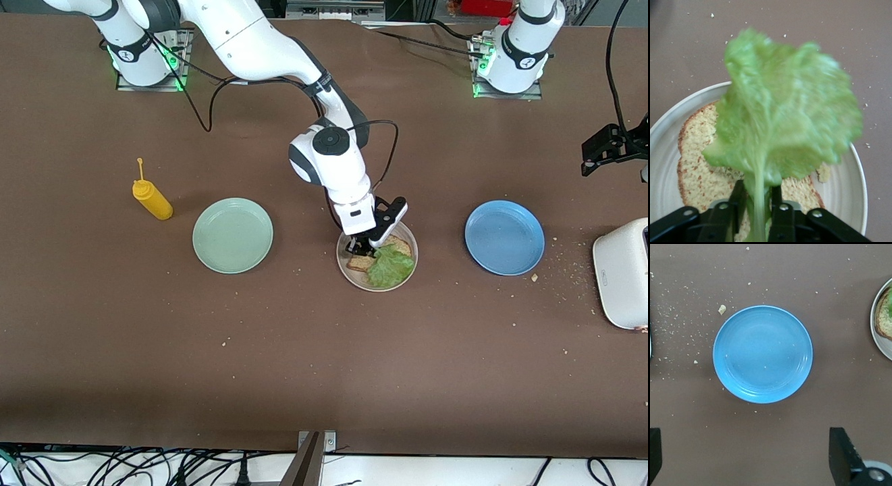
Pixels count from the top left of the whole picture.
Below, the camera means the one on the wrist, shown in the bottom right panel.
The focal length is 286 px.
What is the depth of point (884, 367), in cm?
59.8
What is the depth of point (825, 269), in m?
0.573
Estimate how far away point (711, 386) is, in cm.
59.6
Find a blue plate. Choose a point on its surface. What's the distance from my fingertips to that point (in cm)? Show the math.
Where the fingertips would meet: at (746, 433), depth ≈ 16.4 cm
Blue plate: at (762, 354), depth ≈ 58.5 cm
Forward = object depth - fingertip depth = 58.5 - 16.4 = 42.1 cm
Right of the fingertips ≈ 0.6 cm
Down from the fingertips ≈ -0.3 cm
Total distance = √(forward² + right² + down²) = √(42.1² + 0.6² + (-0.3)²) = 42.1 cm
